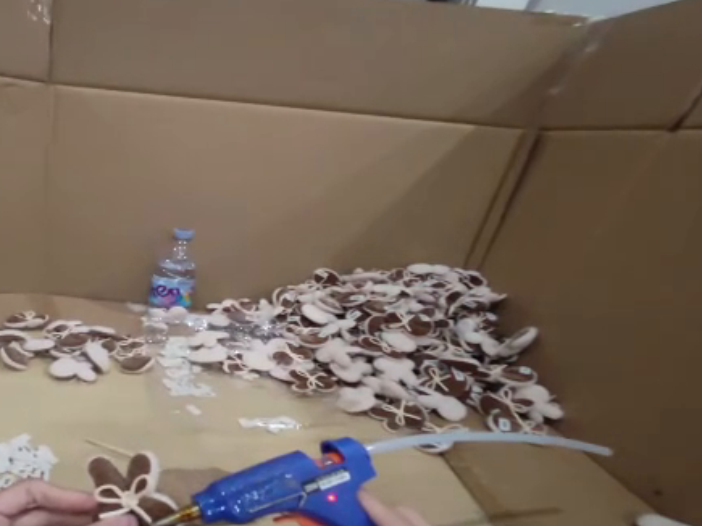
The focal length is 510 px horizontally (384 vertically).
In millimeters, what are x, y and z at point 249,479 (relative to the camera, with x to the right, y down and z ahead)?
(-47, 147, 246)

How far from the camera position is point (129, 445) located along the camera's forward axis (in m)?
0.440

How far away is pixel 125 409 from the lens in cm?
49.8

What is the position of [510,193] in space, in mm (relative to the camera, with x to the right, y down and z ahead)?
(212, -130, 929)

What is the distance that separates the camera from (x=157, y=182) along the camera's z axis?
78.5 centimetres

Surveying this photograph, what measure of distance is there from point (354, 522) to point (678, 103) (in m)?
0.672

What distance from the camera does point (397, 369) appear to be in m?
0.711

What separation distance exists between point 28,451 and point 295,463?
0.967 feet

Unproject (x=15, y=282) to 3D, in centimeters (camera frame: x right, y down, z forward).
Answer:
(-54.4, 3.2, 73.0)

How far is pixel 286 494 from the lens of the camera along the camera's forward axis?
9.81 inches

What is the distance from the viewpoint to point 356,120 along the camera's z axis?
874 mm

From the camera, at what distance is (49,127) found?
2.275ft

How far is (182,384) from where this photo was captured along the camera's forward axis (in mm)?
589

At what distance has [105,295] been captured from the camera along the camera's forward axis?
804 mm
